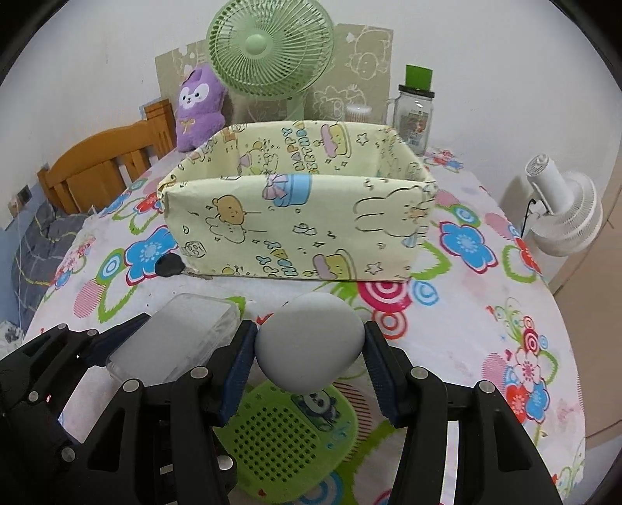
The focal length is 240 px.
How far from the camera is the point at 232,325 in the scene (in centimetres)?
13.5

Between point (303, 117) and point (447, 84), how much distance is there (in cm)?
37.7

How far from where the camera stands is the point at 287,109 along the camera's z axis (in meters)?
0.40

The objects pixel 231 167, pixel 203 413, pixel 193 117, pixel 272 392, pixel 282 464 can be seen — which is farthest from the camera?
pixel 193 117

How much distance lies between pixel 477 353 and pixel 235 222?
0.696ft

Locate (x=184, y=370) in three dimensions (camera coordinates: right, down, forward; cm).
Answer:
(-6.0, 5.0, 9.6)

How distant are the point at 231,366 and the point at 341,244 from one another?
11.1 centimetres

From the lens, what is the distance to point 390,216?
0.14 metres

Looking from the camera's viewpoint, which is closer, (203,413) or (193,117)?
(203,413)

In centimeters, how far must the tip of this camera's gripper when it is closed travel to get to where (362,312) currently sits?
6.8

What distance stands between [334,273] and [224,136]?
19.7 centimetres

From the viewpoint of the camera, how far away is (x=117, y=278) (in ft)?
0.71

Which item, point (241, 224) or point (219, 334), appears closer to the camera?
point (219, 334)

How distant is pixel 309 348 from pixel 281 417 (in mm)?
61

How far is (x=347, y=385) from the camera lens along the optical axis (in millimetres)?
146

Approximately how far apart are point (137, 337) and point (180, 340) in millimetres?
33

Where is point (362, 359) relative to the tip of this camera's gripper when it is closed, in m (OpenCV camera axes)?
(0.037, 0.030, 0.029)

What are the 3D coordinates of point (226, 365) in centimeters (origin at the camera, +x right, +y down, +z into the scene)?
(-3.2, 3.8, 8.2)

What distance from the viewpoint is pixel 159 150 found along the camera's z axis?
528mm

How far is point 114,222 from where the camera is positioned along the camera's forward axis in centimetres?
29.7

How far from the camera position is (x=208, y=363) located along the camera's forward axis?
0.08 meters

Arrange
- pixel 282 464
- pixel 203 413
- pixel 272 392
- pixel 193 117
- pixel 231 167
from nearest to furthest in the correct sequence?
pixel 203 413
pixel 282 464
pixel 272 392
pixel 231 167
pixel 193 117

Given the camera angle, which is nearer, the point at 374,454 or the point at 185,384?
the point at 185,384

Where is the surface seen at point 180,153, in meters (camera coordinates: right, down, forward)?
(-0.315, -0.276, 0.478)

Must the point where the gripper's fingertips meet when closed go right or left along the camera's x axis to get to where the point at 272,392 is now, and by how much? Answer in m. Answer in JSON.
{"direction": "left", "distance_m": 0.025}

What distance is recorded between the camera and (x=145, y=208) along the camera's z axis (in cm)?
31.3

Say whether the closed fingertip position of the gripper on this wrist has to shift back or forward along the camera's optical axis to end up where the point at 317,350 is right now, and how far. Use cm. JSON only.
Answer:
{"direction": "back", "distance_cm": 2.4}
